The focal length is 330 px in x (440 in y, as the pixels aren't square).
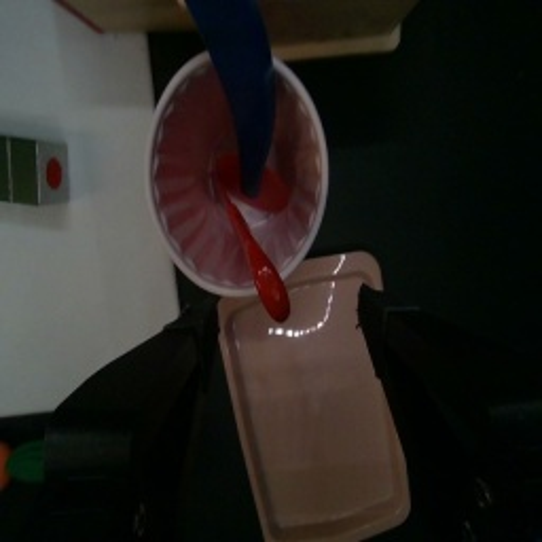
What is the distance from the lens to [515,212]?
289mm

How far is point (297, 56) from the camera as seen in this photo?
0.855 feet

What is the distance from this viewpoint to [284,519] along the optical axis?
1.189 ft

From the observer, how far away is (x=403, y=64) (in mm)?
264

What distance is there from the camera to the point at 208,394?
33.0cm

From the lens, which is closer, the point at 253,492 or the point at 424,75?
the point at 424,75

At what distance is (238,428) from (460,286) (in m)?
0.23

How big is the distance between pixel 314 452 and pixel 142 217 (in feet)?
0.81

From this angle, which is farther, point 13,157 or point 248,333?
point 248,333

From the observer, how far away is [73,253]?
0.987 feet

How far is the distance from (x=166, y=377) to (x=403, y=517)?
0.35 m

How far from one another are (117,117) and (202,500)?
0.30m

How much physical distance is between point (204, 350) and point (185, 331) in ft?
0.05

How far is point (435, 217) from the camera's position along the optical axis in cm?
29.1

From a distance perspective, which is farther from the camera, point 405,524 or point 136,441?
point 405,524

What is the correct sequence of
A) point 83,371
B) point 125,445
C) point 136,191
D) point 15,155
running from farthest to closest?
point 83,371, point 136,191, point 15,155, point 125,445

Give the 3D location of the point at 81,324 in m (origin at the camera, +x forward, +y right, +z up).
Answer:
(0.317, -0.185, -0.038)

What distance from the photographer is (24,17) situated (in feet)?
0.85

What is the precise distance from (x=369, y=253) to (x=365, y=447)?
0.527 feet

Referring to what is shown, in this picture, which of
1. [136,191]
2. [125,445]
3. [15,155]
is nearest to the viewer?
[125,445]

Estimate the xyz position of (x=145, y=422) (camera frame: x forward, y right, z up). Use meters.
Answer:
(0.075, -0.029, -0.026)

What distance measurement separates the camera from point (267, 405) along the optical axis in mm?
336

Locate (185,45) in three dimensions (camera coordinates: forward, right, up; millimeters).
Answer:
(261, -70, 135)
